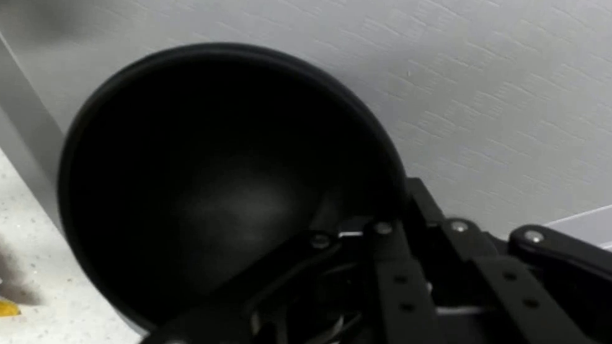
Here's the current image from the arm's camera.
From where the picture was taken, the black bowl at <222, 172> is about 19.0 centimeters away.
From where the picture was taken, the surface at <611, 41> is about 18.3 centimeters away.
From where the picture was taken, the surface at <60, 16> is about 19.1 centimeters away.
From where the picture was taken, the surface at <177, 343> is about 8.8 centimeters away.
From where the picture was taken, the surface at <270, 202> is about 19.7 centimeters away.
From where the picture was taken, the surface at <544, 238> is about 11.9 centimeters away.
The actual distance between the surface at <544, 238> and the black bowl at <222, 172> is close to 12.2 centimeters.
The camera sees the surface at <462, 331> at a depth of 8.9 centimeters.
